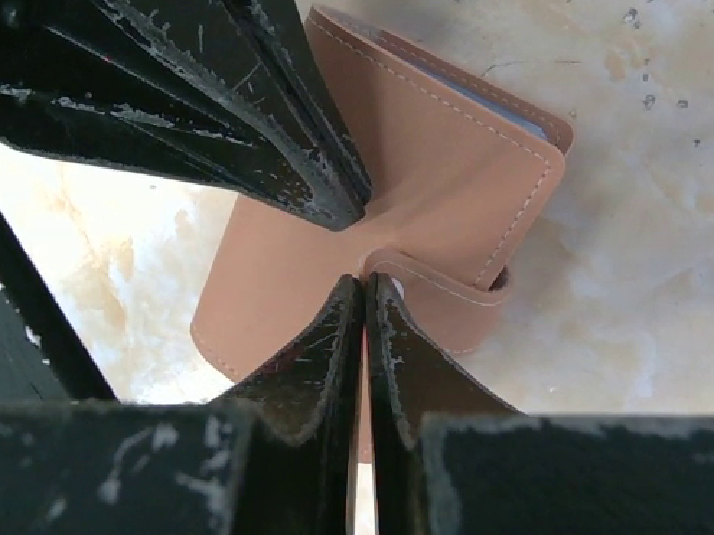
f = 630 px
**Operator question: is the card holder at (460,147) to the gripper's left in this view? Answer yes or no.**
no

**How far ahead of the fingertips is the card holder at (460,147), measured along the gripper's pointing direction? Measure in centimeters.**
The card holder at (460,147): 2.1 centimeters.

